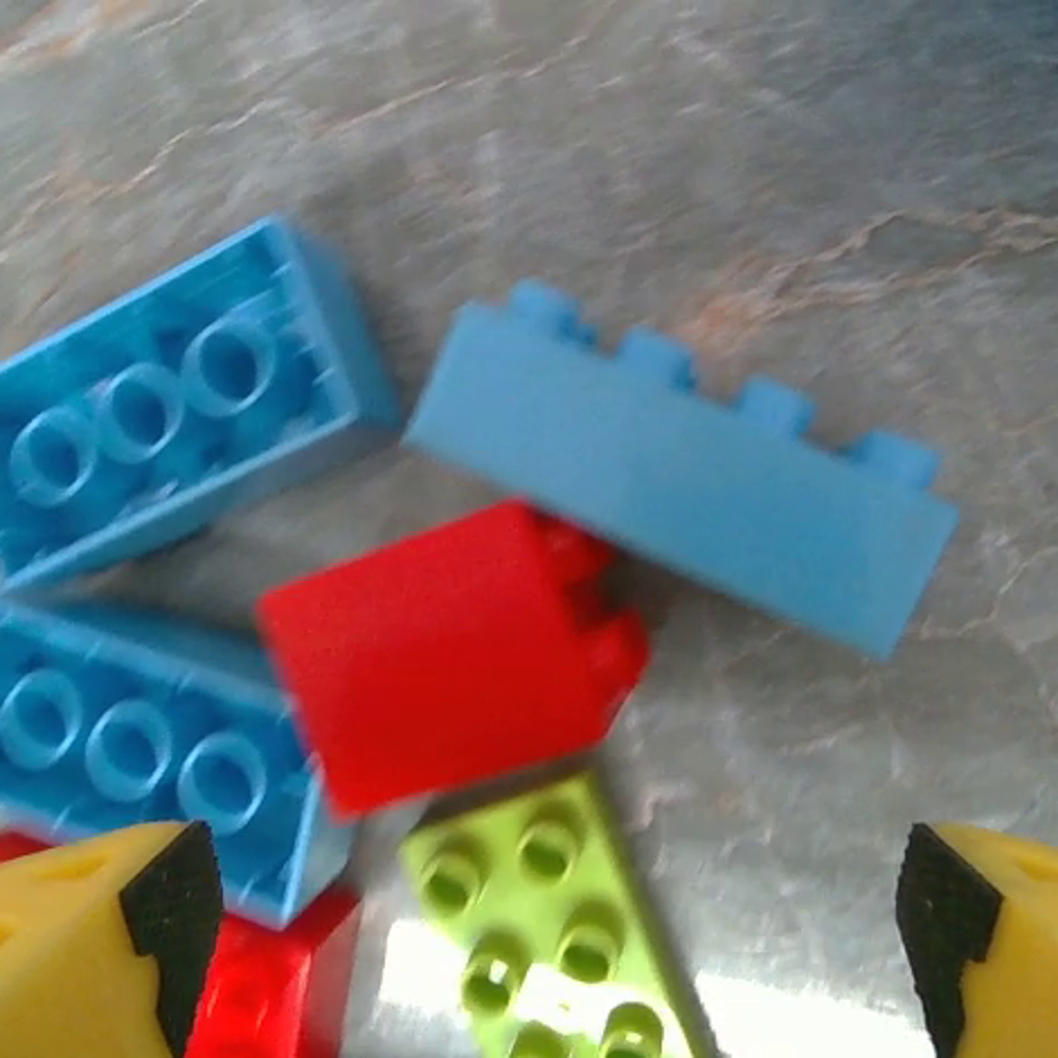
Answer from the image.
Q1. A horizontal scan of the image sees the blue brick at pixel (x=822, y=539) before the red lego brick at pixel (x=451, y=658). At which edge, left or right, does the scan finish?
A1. left

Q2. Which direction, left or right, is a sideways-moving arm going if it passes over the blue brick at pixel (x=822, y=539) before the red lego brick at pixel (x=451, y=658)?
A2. left

